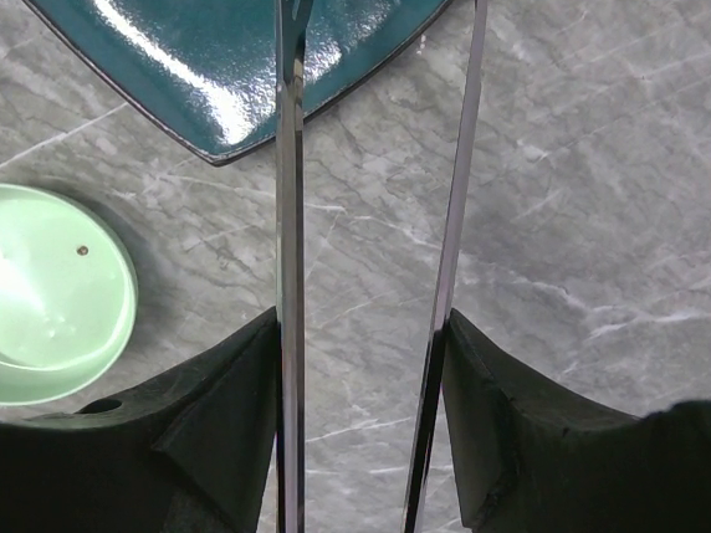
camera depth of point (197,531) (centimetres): 8.1
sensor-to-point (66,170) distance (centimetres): 24.7
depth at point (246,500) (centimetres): 10.5
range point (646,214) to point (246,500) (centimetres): 24.2
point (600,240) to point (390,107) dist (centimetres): 13.5
